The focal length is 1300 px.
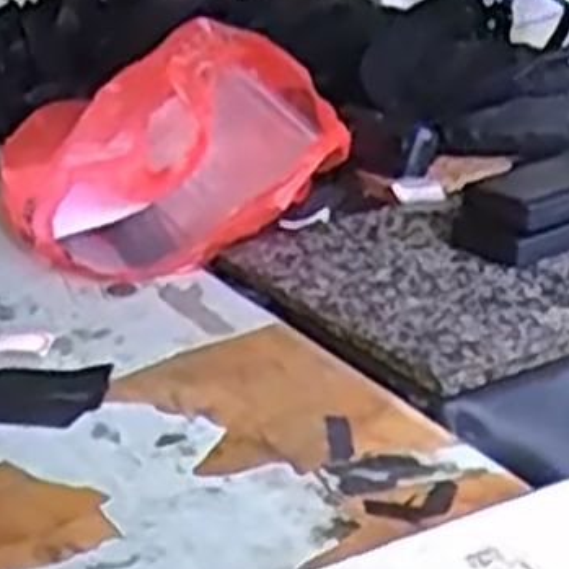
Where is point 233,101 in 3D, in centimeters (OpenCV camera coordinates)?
(-4.5, -16.2, 115.6)

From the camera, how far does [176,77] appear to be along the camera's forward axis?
3.666 feet

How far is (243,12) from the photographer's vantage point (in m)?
1.449

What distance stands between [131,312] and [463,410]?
265 millimetres

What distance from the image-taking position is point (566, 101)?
1.264 meters

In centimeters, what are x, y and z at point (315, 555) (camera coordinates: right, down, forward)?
(1.6, 14.3, 68.7)

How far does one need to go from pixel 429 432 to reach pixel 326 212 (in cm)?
36.1

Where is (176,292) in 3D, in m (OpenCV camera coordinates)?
(-0.084, 0.006, 1.007)

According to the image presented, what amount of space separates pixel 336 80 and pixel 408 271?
30.8 cm

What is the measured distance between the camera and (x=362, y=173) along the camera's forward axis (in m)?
1.180

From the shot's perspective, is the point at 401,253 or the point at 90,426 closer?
the point at 90,426

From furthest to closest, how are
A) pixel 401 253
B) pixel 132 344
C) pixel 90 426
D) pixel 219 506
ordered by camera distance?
1. pixel 401 253
2. pixel 132 344
3. pixel 90 426
4. pixel 219 506

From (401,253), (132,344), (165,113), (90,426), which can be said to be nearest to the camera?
(90,426)

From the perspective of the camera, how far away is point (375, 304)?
37.10 inches

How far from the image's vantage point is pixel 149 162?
109.1cm

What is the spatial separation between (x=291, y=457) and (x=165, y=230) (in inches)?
14.17

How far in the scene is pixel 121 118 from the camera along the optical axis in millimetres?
1148

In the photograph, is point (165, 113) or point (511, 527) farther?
point (165, 113)

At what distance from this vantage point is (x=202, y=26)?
48.23 inches

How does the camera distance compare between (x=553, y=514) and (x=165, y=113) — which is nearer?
(x=553, y=514)

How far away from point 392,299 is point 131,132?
30.9 centimetres

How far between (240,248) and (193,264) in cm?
4.1

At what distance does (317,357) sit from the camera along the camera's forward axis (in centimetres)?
89.6
